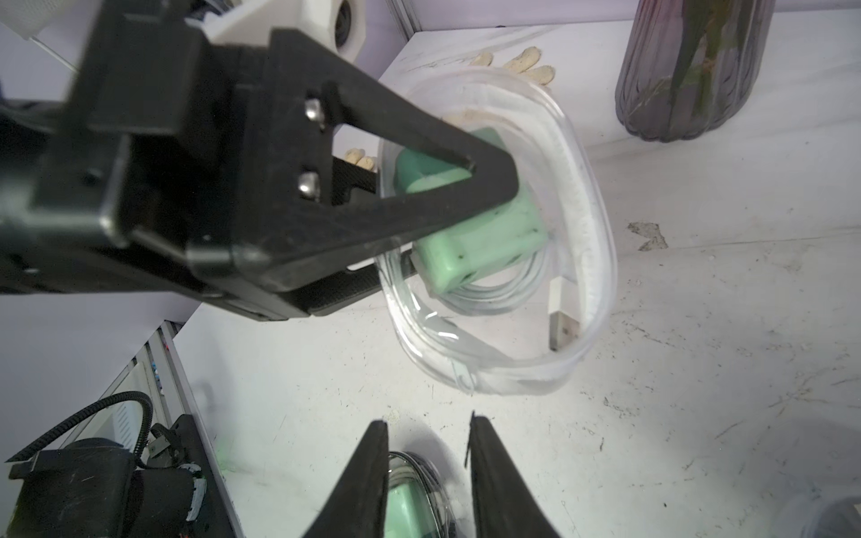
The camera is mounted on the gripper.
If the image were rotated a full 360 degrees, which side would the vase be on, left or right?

right

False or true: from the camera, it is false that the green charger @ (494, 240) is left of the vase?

false

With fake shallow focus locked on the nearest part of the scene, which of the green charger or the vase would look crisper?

the green charger

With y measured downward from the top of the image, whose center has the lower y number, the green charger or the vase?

the vase

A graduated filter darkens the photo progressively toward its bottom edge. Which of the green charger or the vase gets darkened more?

the green charger

